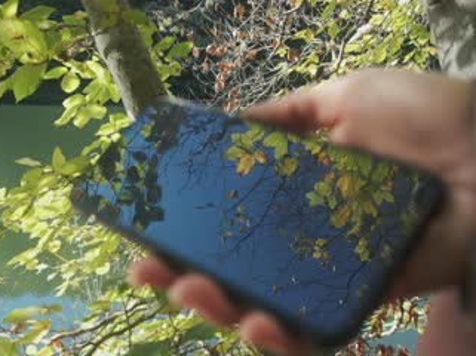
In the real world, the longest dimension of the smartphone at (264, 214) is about 5.6in.
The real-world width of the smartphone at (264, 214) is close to 2.9in.
